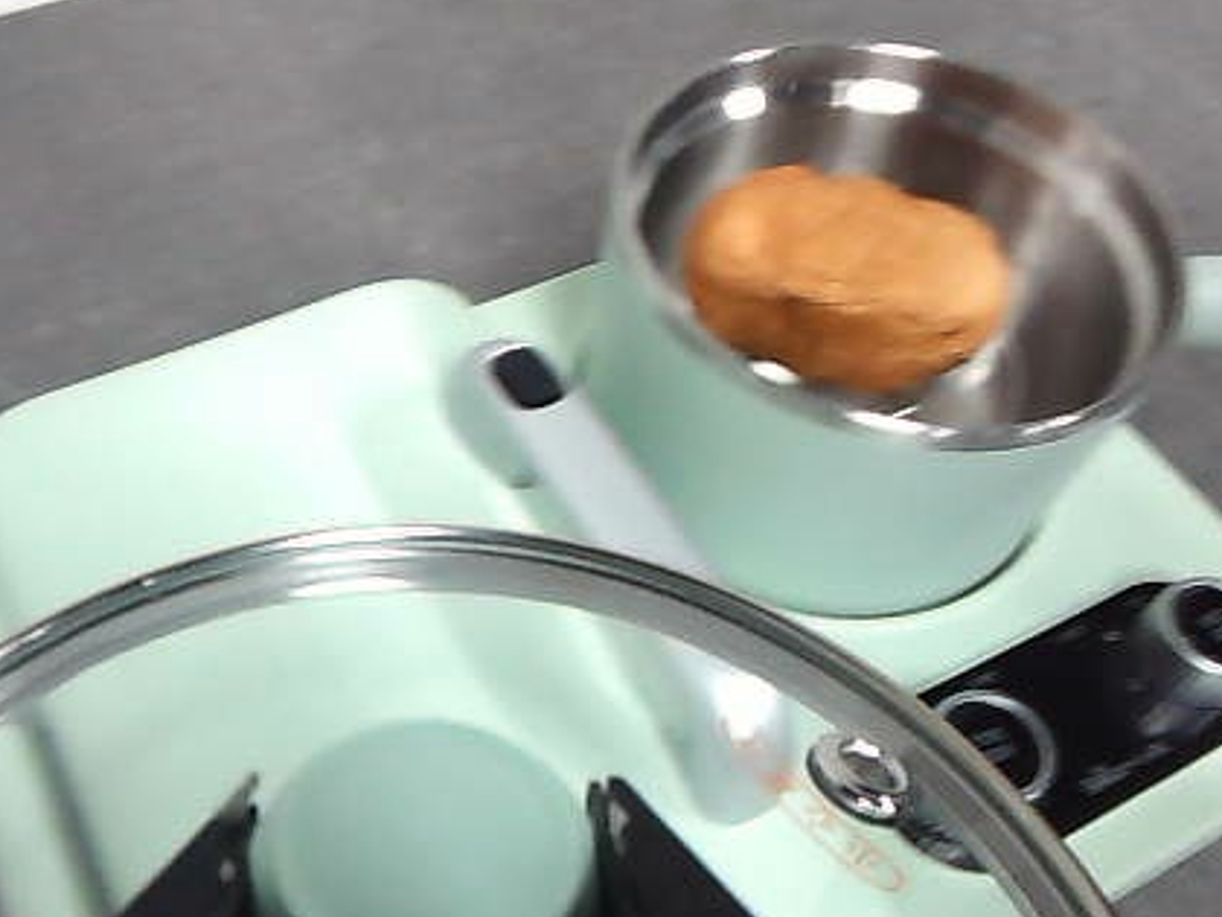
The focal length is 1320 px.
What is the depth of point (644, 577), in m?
0.191
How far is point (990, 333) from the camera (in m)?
0.388
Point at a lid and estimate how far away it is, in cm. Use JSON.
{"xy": [434, 868], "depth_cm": 10.6}
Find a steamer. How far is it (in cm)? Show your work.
Location: (798, 481)
Edges: (636, 133), (1065, 477)
Apparent span = √((1065 − 636)² + (477 − 133)²) = 550 px
True span ≈ 15.0 cm
Depth = focal length × true span / apparent span = 1320 × 15.0 / 550 = 36.0 cm
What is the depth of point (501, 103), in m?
0.619
